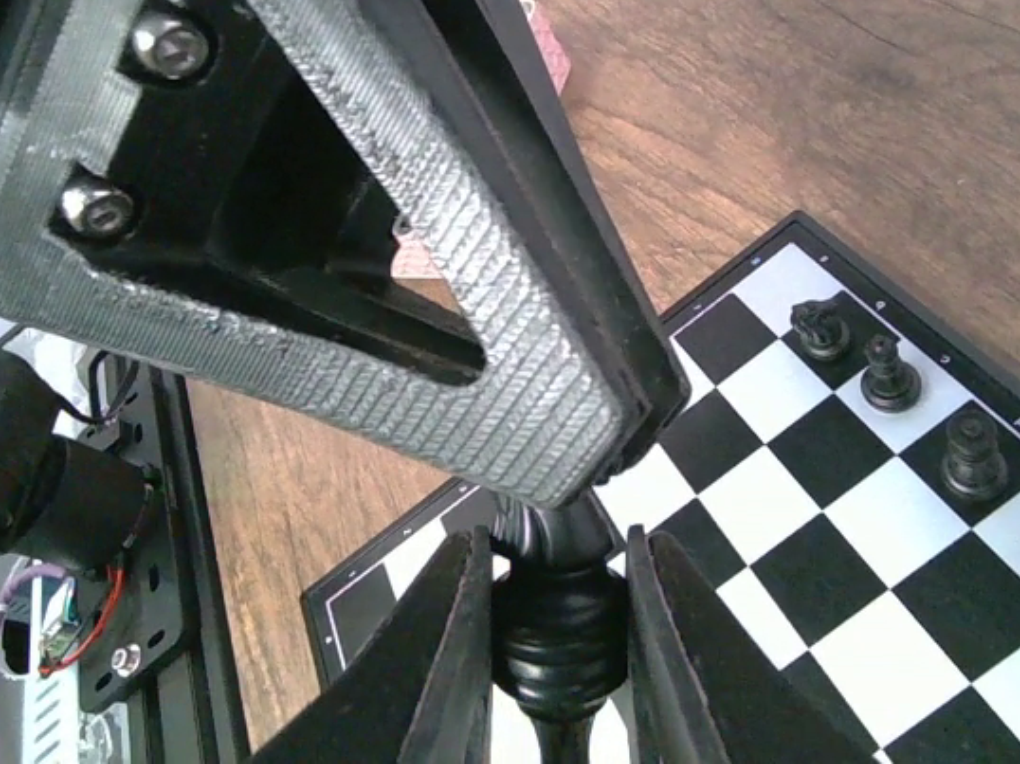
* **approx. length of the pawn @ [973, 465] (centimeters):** 2.9
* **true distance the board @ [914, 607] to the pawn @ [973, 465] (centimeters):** 4.7
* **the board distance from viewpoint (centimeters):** 22.5
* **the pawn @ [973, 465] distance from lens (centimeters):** 22.4
